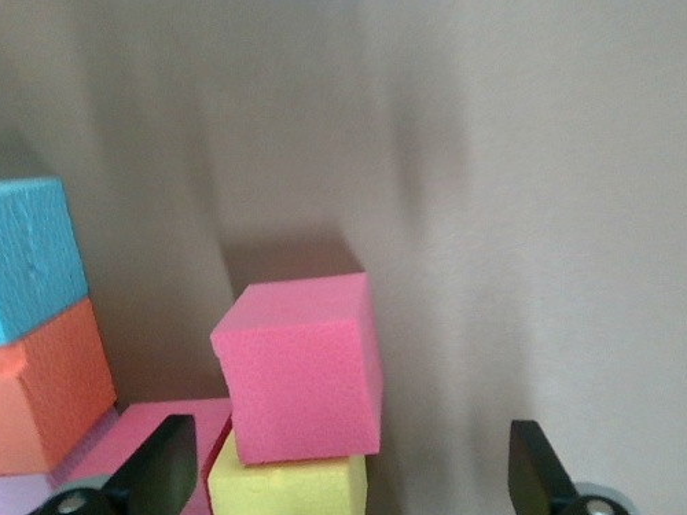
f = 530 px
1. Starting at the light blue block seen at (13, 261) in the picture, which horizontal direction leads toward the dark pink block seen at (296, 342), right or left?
right
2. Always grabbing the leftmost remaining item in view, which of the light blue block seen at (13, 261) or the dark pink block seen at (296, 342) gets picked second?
the dark pink block
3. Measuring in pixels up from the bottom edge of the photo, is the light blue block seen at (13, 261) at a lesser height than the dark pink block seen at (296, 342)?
no
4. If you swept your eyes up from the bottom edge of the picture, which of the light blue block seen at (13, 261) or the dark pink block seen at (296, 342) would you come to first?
the dark pink block
